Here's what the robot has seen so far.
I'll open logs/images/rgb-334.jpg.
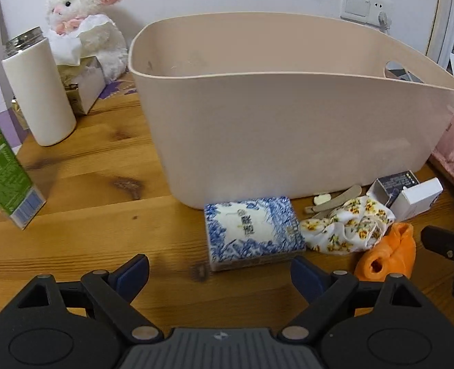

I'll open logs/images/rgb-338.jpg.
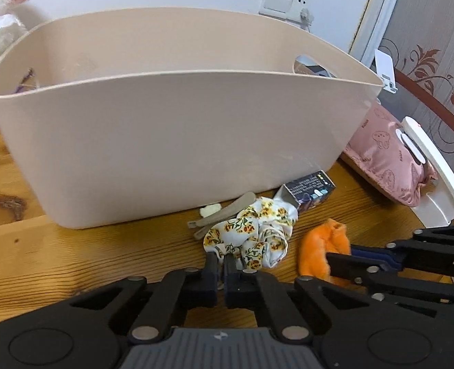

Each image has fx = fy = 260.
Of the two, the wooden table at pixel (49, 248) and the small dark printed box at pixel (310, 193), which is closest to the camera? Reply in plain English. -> Comparing the wooden table at pixel (49, 248) and the small dark printed box at pixel (310, 193), the smaller distance from the camera belongs to the wooden table.
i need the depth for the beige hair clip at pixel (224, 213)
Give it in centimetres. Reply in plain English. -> The depth of the beige hair clip at pixel (224, 213) is 18.0 cm.
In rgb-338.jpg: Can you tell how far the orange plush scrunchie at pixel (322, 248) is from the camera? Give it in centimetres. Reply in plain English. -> The distance between the lens and the orange plush scrunchie at pixel (322, 248) is 16.6 cm.
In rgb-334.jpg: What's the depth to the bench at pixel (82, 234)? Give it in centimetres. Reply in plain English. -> Along the camera's viewing axis, the bench at pixel (82, 234) is 18.7 cm out.
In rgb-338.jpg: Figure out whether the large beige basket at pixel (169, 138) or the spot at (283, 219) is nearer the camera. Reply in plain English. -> Looking at the spot at (283, 219) and the large beige basket at pixel (169, 138), the camera sits closer to the large beige basket at pixel (169, 138).
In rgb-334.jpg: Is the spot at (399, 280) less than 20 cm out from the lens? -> yes
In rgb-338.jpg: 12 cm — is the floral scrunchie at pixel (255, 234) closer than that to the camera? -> no
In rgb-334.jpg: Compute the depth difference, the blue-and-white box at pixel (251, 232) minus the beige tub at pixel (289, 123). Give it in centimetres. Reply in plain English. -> From the viewpoint, the blue-and-white box at pixel (251, 232) is farther than the beige tub at pixel (289, 123) by approximately 2.5 cm.
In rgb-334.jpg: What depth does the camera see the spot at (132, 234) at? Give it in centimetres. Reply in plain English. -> The camera depth at the spot at (132, 234) is 18.8 cm.
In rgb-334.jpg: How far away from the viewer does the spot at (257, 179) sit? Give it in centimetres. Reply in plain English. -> Measured from the camera, the spot at (257, 179) is 17.3 cm away.
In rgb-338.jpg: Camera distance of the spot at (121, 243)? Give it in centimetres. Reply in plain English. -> The distance from the camera to the spot at (121, 243) comes out to 16.5 cm.
